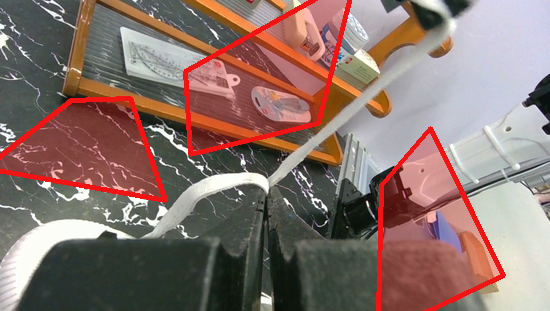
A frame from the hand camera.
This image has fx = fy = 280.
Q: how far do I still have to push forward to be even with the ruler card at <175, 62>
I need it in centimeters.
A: ~29.4 centimetres.
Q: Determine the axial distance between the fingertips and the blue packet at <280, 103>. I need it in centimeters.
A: ~35.6 centimetres.
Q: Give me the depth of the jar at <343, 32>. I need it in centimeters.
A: ~40.5 centimetres.
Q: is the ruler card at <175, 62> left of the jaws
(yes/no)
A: Yes.
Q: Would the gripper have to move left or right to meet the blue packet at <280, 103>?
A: Right.
